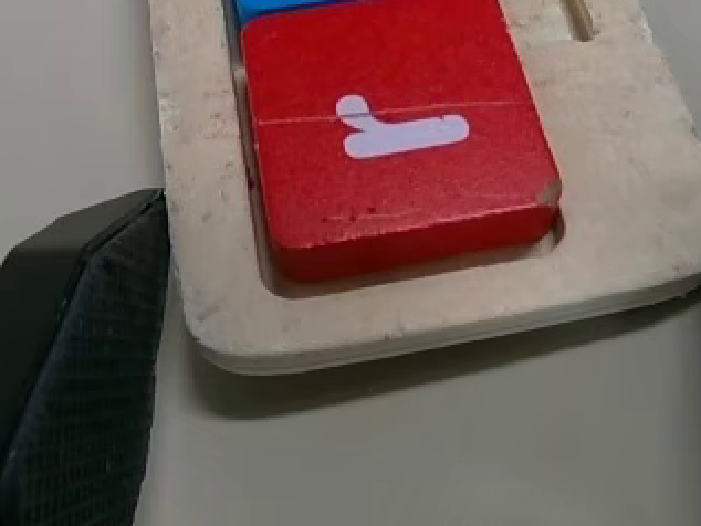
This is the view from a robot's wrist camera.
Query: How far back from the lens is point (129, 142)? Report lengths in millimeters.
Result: 116 millimeters.
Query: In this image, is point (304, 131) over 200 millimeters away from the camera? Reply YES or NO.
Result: NO.
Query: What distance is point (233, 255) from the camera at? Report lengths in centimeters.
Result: 9.5 centimeters.
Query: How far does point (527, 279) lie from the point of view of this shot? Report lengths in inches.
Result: 3.6 inches.
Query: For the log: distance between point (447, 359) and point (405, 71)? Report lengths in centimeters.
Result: 3.4 centimeters.
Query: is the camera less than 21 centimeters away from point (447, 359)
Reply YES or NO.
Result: YES.
